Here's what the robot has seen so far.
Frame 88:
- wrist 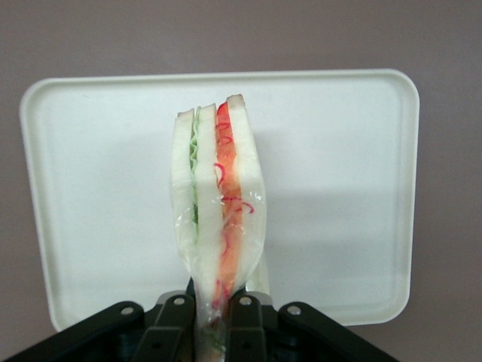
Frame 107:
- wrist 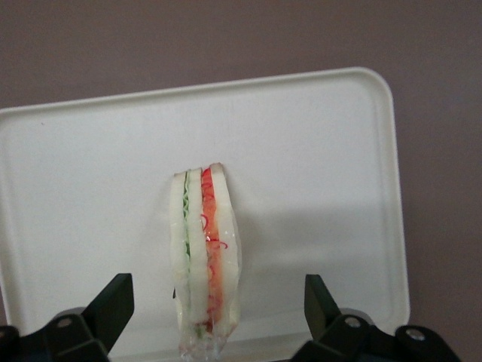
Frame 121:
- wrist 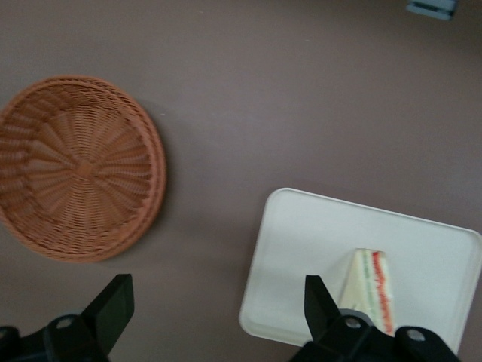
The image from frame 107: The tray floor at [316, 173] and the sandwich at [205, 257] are 133 millimeters apart.
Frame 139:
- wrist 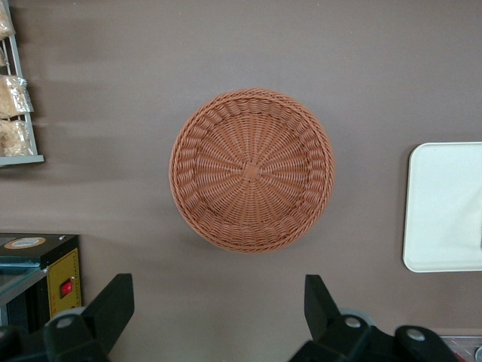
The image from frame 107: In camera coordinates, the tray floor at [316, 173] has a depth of 274 millimeters.
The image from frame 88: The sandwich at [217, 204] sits 139 millimeters from the camera.
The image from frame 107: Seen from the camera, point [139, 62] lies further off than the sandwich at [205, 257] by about 58 millimeters.
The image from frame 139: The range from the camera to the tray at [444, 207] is 587 millimeters.
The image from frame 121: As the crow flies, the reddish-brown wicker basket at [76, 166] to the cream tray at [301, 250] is 409 millimeters.
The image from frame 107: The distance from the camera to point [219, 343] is 210 millimeters.
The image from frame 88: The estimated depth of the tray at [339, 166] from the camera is 302 millimeters.
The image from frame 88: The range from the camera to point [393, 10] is 284 millimeters.
